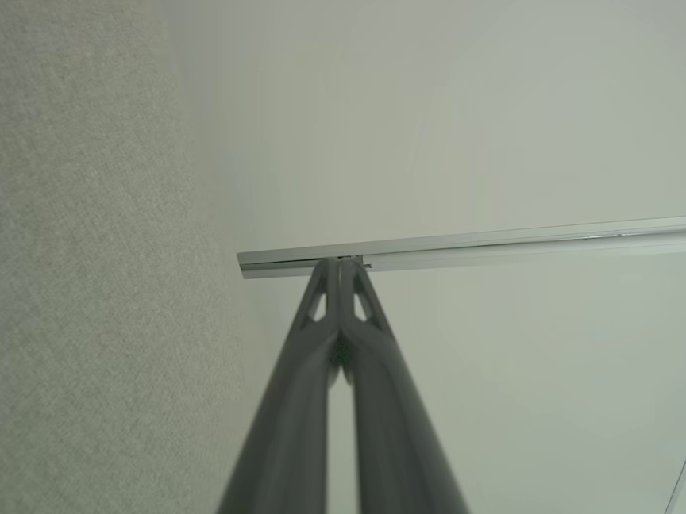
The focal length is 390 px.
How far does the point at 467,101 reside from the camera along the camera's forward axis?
61.9 centimetres

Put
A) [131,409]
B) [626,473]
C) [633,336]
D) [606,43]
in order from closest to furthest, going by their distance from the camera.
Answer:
1. [131,409]
2. [606,43]
3. [633,336]
4. [626,473]

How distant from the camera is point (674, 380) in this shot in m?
0.796

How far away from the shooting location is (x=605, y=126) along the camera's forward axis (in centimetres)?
62.9

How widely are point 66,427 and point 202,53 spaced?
0.592 metres

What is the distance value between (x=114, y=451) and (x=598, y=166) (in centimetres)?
77.2

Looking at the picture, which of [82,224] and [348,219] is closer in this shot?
[82,224]

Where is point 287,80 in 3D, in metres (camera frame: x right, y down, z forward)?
(-0.089, -0.286, 0.617)

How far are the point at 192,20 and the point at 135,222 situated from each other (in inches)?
19.46

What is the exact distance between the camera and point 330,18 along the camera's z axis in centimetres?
57.3

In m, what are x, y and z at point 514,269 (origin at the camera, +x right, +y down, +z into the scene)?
(0.337, 0.023, 0.753)

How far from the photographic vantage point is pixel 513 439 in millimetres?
954

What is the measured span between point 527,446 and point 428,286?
526 mm

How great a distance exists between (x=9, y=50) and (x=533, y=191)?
0.713 metres

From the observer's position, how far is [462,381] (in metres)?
0.884

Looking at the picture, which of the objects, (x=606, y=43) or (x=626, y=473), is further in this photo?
(x=626, y=473)

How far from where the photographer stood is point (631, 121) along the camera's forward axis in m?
0.623

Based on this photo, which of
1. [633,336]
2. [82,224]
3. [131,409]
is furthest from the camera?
[633,336]

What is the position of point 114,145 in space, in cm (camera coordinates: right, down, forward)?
(-13.8, -6.8, 23.3)

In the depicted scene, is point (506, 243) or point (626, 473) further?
point (626, 473)

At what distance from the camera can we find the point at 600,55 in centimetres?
58.2

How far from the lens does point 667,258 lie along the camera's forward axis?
694mm

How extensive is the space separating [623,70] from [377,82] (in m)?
0.393
